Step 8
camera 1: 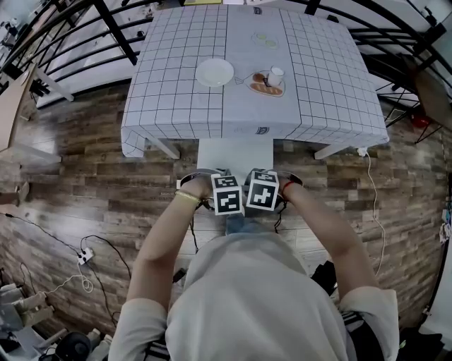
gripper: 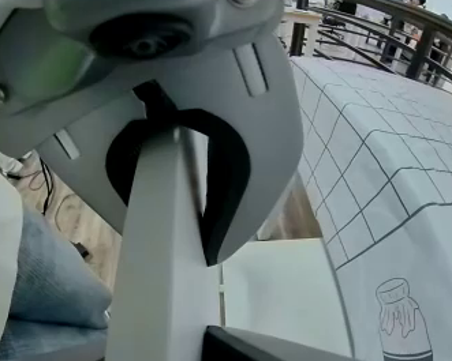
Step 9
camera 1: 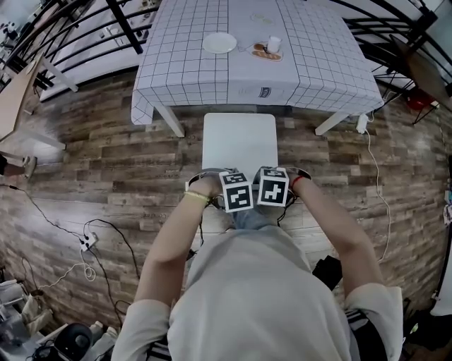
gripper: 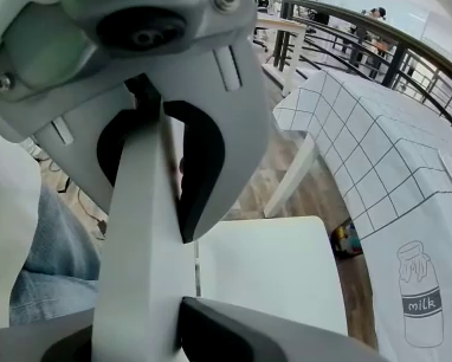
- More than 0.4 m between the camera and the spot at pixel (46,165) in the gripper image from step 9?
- yep
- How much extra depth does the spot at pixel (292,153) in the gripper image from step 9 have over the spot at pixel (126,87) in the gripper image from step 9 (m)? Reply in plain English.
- My estimate is 1.309 m.
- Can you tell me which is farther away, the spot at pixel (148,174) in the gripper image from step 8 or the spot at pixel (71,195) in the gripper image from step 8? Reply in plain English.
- The spot at pixel (71,195) in the gripper image from step 8, it's more distant.
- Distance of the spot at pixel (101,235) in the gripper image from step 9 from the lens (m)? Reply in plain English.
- The spot at pixel (101,235) in the gripper image from step 9 sits about 0.791 m away.
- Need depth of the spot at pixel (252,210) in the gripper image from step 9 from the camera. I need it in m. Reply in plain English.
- Its depth is about 1.028 m.
